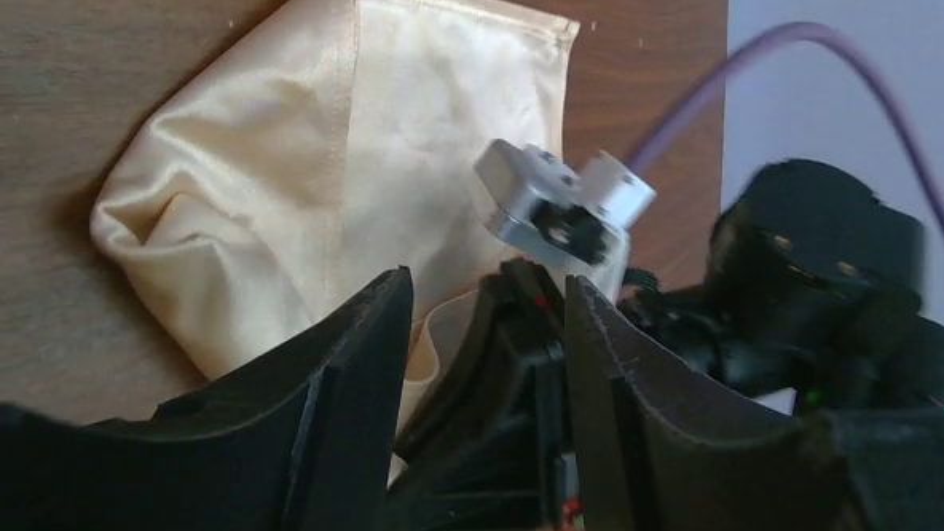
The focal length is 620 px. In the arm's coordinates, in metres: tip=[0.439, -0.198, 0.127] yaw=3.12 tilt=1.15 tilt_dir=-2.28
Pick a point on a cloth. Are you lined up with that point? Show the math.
Cloth: pixel (306, 169)
Going straight down, the gripper lands at: (225, 240)
Offset right in the image ≈ 0.039 m
Offset up in the image ≈ 0.023 m
Image right, in the arm's axes = (cos(yaw), sin(yaw)) = (cos(3.12), sin(3.12)) = (-1.000, 0.022)
Image up, in the arm's axes = (-sin(yaw), cos(yaw)) = (-0.022, -1.000)
Move = offset right × image right + offset up × image up = 0.039 × (-1.000, 0.022) + 0.023 × (-0.022, -1.000) = (-0.040, -0.022) m
Target = tip + move = (0.439, -0.198) + (-0.040, -0.022) = (0.399, -0.220) m
Length of the move = √((-0.040)² + (-0.022)²) = 0.046 m
Lined up (within 0.02 m)? 0.046 ≥ 0.02, so no
